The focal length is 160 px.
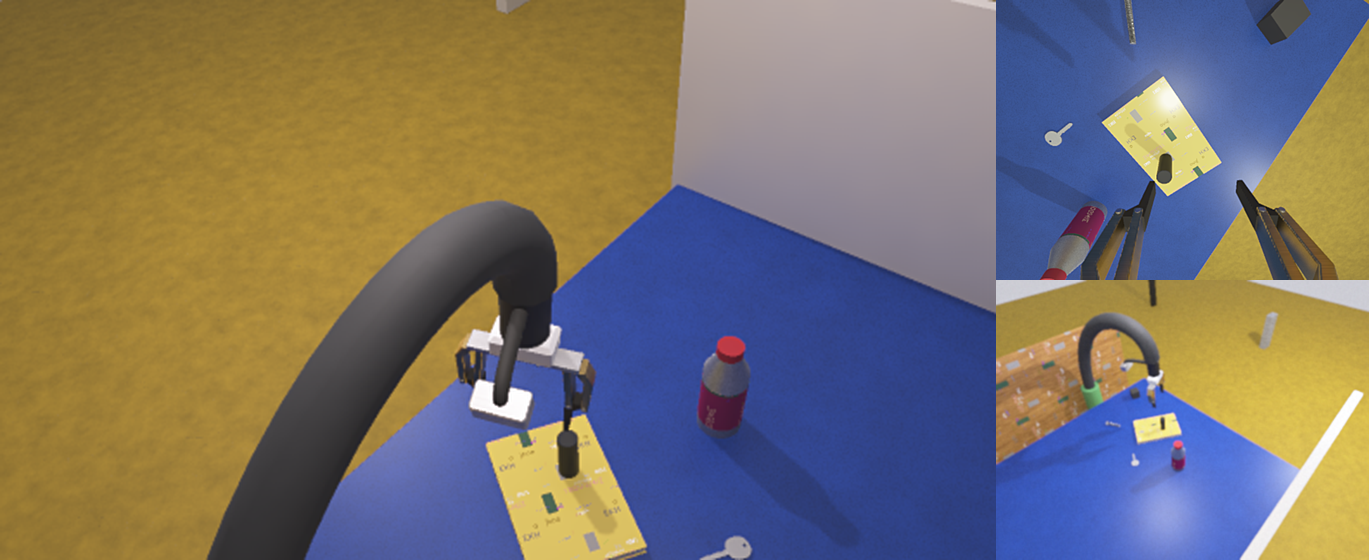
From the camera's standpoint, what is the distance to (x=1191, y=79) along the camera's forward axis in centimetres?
27.0

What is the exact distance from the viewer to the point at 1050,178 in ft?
1.033

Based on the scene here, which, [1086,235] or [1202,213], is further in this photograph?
[1202,213]

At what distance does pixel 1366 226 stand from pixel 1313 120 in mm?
1368

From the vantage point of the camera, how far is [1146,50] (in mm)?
252

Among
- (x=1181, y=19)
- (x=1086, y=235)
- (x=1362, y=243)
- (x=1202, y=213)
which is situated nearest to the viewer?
(x=1181, y=19)

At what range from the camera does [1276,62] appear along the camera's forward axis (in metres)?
0.270

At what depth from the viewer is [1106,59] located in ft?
0.829

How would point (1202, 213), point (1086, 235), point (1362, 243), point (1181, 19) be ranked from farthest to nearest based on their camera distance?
point (1362, 243)
point (1202, 213)
point (1086, 235)
point (1181, 19)

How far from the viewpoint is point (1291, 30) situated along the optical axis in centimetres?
22.0

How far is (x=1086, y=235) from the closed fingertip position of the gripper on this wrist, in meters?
0.232

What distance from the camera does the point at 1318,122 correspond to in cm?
118.4

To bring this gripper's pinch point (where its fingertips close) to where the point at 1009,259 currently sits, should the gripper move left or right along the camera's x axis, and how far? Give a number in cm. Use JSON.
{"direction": "left", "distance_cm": 41.9}

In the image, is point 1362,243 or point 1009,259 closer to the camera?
point 1009,259

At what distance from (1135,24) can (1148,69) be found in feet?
0.209

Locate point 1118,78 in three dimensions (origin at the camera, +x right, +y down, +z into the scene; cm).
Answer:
(-10.5, -10.0, 26.3)

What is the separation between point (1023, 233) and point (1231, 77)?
1.770 ft

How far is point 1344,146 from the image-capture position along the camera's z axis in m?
1.264

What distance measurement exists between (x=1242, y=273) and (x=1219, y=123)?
2088 mm

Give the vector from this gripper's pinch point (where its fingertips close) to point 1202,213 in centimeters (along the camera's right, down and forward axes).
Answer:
(3.1, 11.6, 19.4)

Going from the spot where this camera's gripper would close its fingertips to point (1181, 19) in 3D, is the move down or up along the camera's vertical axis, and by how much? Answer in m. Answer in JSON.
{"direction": "up", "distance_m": 0.230}

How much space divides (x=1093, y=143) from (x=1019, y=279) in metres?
0.427

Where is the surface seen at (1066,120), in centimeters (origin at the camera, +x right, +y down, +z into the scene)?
(-20.2, -3.4, 28.0)

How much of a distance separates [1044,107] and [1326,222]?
2.196 m

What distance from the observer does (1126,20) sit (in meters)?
0.231

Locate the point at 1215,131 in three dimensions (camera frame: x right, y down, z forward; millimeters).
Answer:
(62, -16, 303)
